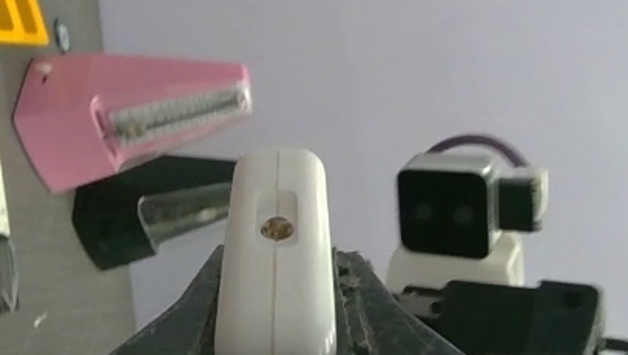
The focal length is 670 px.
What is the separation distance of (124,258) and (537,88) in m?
0.589

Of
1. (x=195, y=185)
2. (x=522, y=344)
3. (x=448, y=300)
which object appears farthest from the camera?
(x=195, y=185)

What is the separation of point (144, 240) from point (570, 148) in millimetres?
573

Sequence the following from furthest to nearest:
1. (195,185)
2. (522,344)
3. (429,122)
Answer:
(429,122) → (195,185) → (522,344)

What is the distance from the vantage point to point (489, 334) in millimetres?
252

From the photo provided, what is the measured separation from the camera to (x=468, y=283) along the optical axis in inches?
10.68

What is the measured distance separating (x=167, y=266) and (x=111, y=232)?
198 millimetres

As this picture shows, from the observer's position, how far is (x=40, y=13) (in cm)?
66.4

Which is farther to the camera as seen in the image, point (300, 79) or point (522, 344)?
point (300, 79)

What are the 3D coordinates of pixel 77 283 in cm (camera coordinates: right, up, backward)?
(-23.2, -10.4, -64.9)

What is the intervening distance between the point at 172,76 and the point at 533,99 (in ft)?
1.742

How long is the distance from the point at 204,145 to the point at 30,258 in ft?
1.243

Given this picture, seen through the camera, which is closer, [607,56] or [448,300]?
[448,300]

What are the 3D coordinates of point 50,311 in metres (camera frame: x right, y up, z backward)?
(-0.228, -0.116, -0.571)

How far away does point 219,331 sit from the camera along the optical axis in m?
0.094

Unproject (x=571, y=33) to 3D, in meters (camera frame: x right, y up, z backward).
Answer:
(0.358, 0.201, -0.931)

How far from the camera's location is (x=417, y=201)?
296mm

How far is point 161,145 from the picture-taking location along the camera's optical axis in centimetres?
62.1

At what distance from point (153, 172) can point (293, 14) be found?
0.356 m

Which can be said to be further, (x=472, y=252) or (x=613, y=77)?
(x=613, y=77)

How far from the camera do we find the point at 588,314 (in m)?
0.239

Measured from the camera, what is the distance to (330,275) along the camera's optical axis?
0.340 feet

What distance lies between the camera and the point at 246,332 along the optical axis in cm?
9.3
